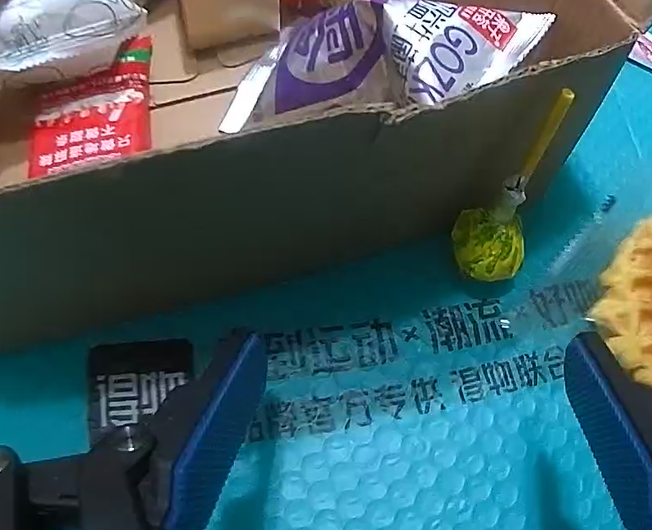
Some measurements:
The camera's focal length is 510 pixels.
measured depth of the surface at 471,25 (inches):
5.9
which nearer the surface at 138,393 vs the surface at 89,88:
surface at 138,393
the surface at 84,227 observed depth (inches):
4.0
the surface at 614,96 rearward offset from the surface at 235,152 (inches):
4.9
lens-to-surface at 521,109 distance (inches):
4.5
